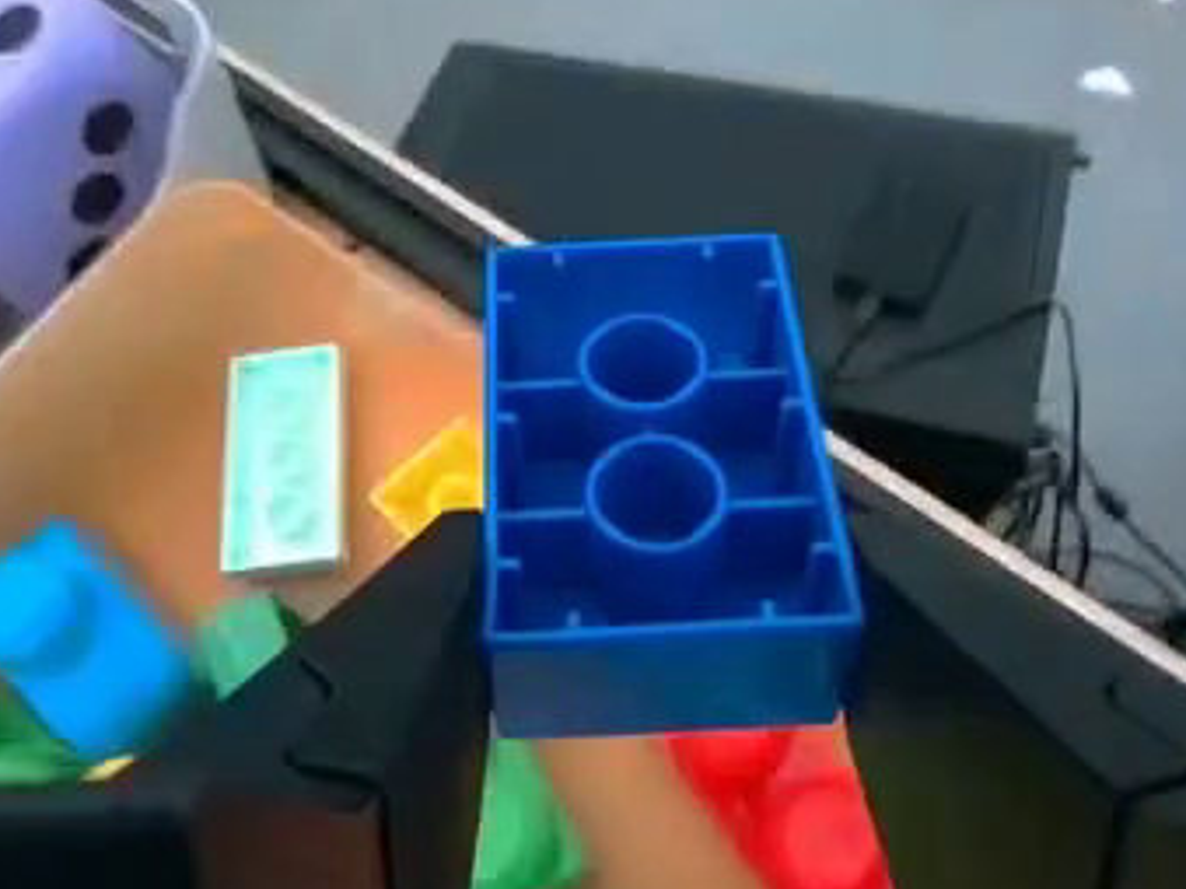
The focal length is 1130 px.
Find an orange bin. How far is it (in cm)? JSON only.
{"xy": [187, 257], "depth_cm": 29.7}
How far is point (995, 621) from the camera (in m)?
0.080
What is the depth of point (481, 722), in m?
0.084
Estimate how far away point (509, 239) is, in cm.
32.7
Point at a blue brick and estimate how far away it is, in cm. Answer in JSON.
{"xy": [659, 484], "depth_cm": 10.1}
